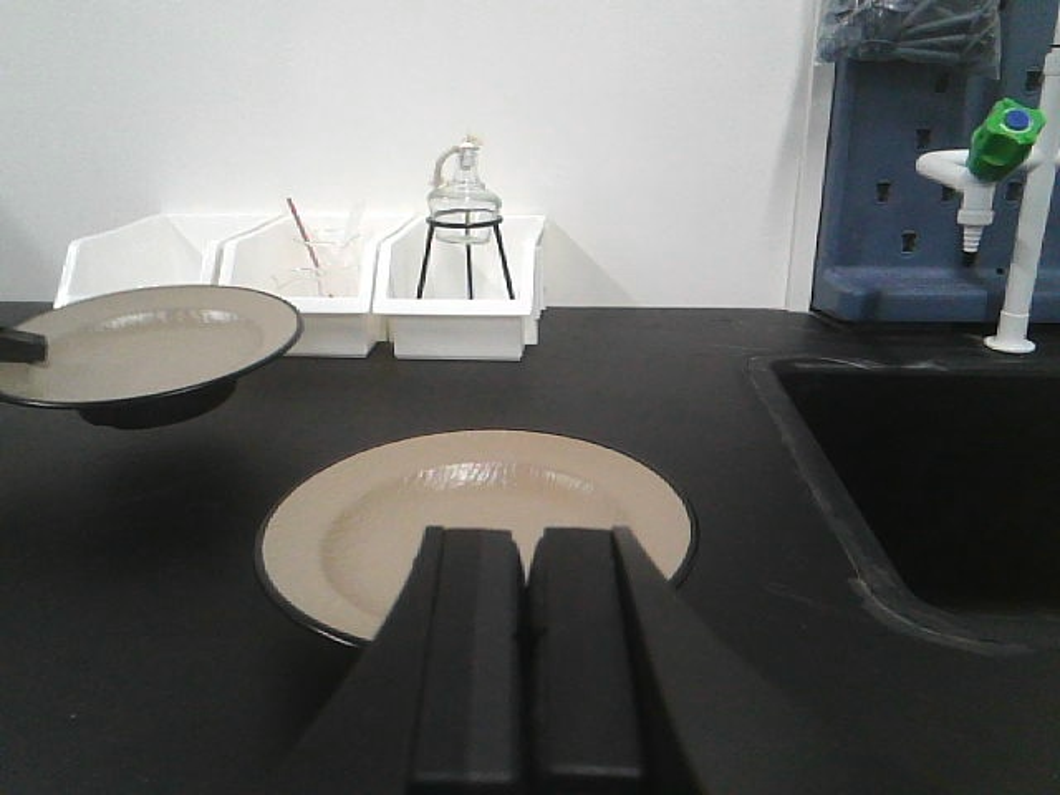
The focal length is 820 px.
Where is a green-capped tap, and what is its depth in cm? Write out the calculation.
Location: (1002, 141)
Edge pixels: (982, 124), (1026, 158)
Apparent size = √((1026 - 982)² + (158 - 124)²) = 56 px
Physical size ≈ 4.1 cm
Distance = focal length × physical size / apparent size = 820 × 4.1 / 56 = 60.0 cm
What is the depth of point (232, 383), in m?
0.56
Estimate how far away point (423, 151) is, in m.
0.96
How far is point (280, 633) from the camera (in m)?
0.42
